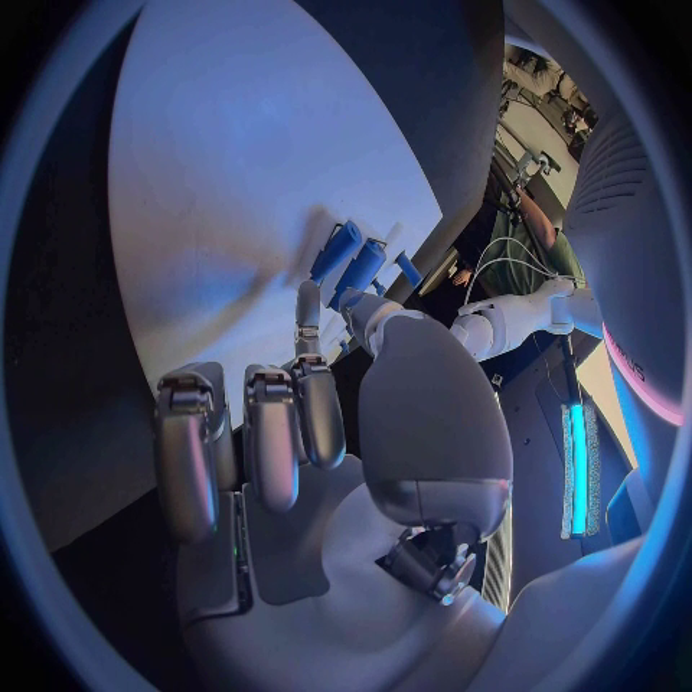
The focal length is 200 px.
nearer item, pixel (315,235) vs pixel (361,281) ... pixel (315,235)
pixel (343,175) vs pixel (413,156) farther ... pixel (413,156)
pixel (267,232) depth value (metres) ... 0.097
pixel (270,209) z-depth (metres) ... 0.088
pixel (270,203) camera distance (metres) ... 0.085
